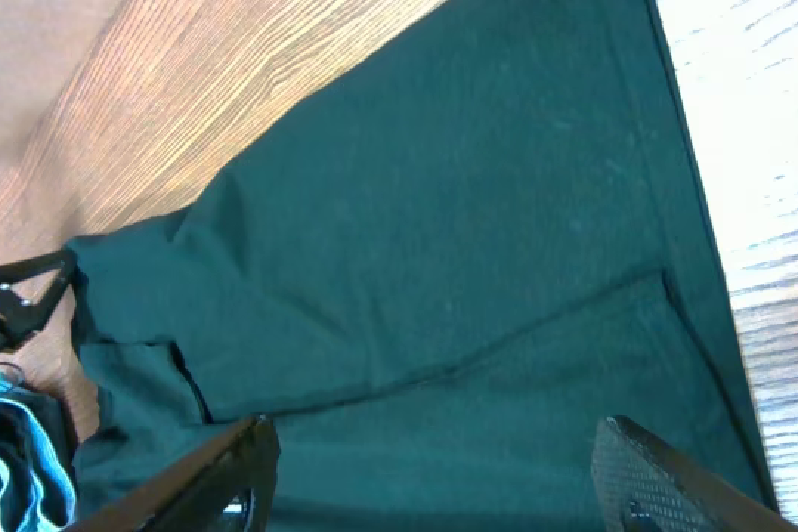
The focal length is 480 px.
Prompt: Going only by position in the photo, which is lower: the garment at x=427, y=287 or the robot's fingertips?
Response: the robot's fingertips

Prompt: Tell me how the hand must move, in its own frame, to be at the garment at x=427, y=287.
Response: left by 0.5 centimeters / down by 5.9 centimeters / forward by 17.9 centimeters

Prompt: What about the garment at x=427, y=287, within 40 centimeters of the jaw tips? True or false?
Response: true

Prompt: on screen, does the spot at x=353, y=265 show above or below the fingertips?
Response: above

